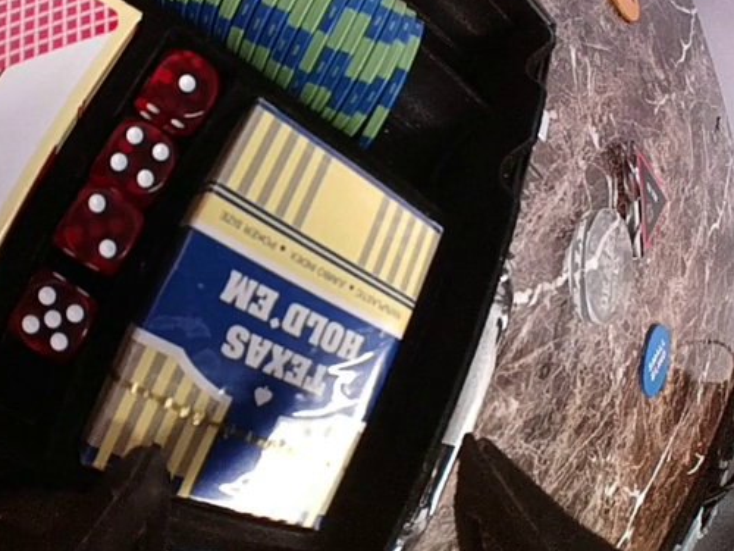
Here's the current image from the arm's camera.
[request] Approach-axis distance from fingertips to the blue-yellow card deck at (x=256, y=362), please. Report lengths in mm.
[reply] 22 millimetres
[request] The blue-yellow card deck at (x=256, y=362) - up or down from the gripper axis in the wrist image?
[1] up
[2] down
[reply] 1
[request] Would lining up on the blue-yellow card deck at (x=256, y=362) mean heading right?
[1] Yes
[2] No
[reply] 2
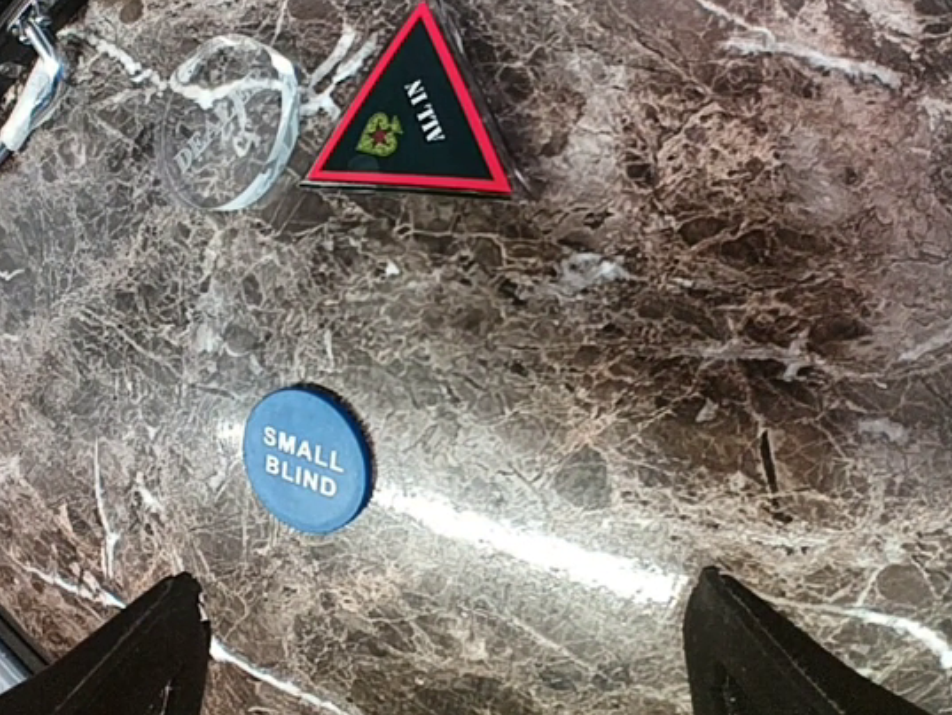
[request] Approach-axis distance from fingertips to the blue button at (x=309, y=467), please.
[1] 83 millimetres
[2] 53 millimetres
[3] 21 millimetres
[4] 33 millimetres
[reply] 1
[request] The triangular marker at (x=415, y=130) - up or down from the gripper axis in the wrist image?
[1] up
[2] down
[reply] 1
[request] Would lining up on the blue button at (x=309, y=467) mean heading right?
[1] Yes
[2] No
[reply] 2
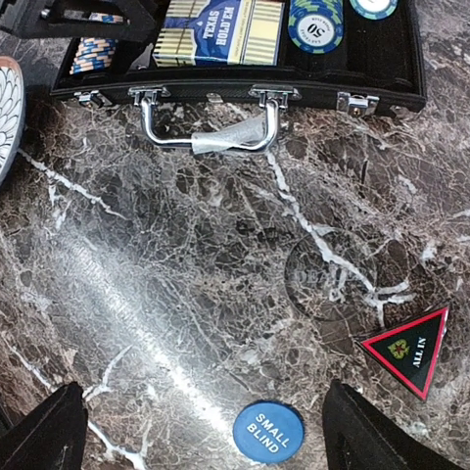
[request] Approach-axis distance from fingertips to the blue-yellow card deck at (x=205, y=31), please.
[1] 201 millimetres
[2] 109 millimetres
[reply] 1
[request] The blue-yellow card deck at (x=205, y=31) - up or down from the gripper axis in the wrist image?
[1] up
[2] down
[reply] 1
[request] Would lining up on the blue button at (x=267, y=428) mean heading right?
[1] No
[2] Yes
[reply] 2
